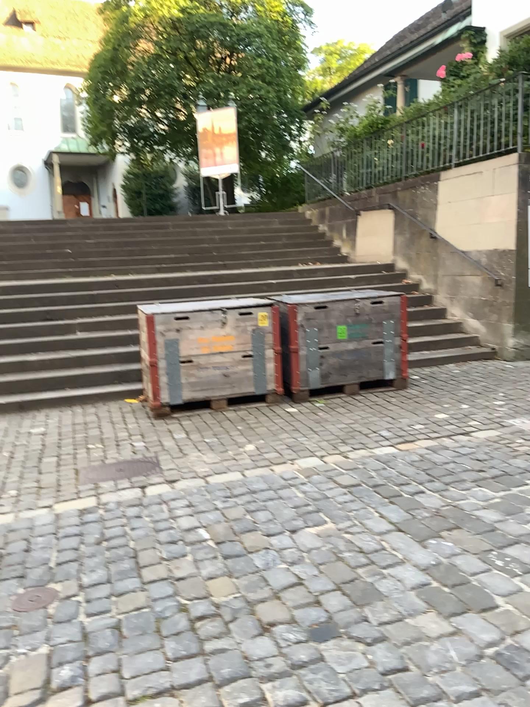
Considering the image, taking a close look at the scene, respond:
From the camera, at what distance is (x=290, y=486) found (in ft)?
11.4

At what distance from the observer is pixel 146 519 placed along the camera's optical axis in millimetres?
3105

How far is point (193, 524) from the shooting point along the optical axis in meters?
3.01

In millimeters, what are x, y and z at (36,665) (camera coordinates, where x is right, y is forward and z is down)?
(-778, 2004, 1091)

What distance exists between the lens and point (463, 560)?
251 centimetres

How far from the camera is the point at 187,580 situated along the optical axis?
8.18ft

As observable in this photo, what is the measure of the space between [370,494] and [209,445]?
1.41 meters

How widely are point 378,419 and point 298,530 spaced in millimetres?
2012

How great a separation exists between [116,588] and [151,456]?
166cm

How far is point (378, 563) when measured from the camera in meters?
2.55

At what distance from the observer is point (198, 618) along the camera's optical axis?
220cm

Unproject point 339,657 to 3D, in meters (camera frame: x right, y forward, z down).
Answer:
(0.25, 1.95, 1.04)

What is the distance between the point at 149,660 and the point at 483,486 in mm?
2100

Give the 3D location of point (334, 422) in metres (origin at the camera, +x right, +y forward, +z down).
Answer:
(0.57, 4.74, 0.62)

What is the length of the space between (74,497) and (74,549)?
67 cm

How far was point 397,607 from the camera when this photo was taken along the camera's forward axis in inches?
87.2

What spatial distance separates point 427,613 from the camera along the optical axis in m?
2.16
